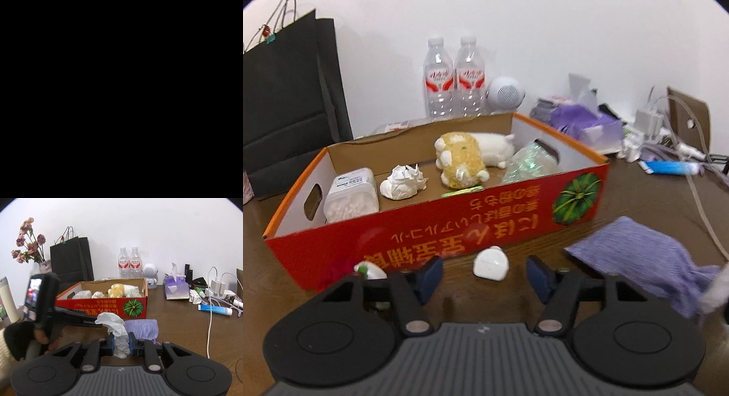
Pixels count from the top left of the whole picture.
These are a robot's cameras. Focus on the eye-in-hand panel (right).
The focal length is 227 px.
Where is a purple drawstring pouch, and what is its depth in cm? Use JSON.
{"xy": [647, 265], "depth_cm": 13.3}
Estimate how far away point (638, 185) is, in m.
0.30
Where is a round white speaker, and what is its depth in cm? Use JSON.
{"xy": [506, 96], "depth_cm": 42.9}
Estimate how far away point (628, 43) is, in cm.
47.6
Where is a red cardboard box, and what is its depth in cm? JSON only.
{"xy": [516, 219], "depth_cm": 19.1}
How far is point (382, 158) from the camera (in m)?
0.34
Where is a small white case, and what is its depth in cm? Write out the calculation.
Position in the image: (491, 267)
Edge pixels: (474, 258), (508, 265)
Size in the image = √((508 − 474)² + (265 − 258)²) = 35 px
Real size ≈ 2.9 cm
Depth = focal length × real size ÷ size in the image = 227 × 2.9 ÷ 35 = 18.8 cm
